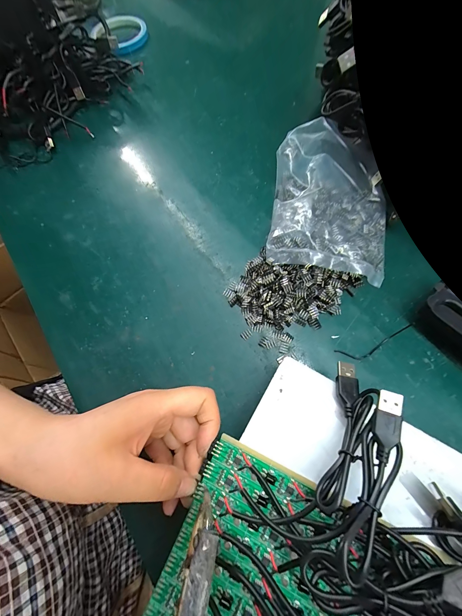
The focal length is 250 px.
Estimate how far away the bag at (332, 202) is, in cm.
26.2
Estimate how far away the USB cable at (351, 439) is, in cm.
16.2
